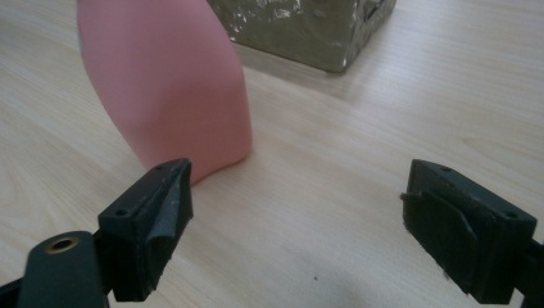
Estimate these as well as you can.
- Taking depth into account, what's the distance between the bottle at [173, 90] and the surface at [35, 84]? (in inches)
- Approx. 8.5 in.
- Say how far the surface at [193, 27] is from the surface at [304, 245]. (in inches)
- Approx. 4.6 in.
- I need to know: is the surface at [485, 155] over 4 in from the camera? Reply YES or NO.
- YES.
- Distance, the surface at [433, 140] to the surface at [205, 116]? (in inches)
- Approx. 5.8 in.
